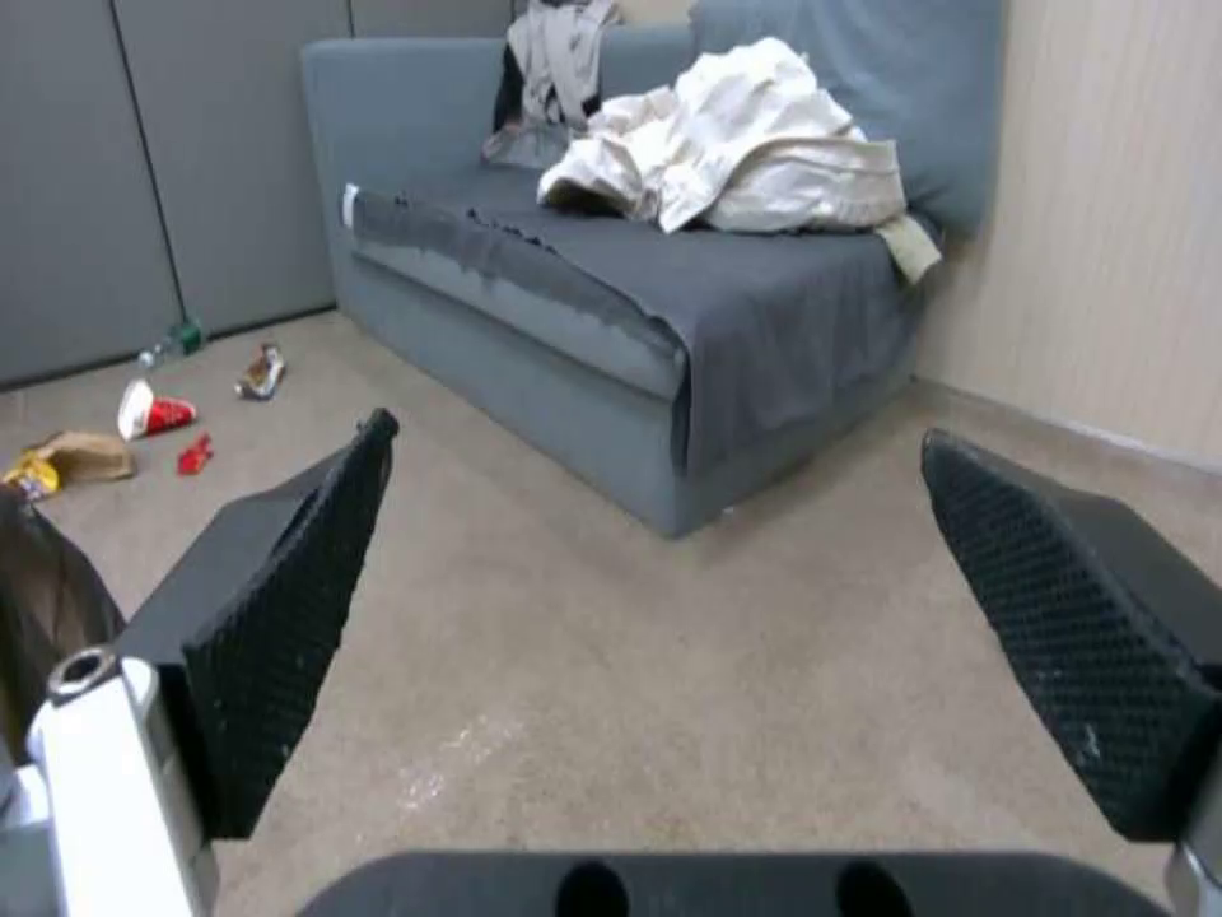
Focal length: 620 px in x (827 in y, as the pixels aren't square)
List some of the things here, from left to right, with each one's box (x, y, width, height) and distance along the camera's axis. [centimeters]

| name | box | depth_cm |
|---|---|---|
| brown paper bag | [3, 432, 132, 67] | 104.3 |
| red paper cup | [117, 380, 80, 62] | 119.8 |
| green plastic bottle | [137, 318, 69, 54] | 154.8 |
| red crumpled wrapper | [178, 433, 36, 43] | 111.9 |
| blue-gray sofa | [303, 25, 620, 512] | 92.8 |
| dark gray blanket | [354, 168, 566, 307] | 84.7 |
| gray clothing | [484, 0, 136, 169] | 162.1 |
| white clothing | [538, 38, 403, 243] | 99.1 |
| blue-gray cushion | [692, 0, 312, 233] | 106.8 |

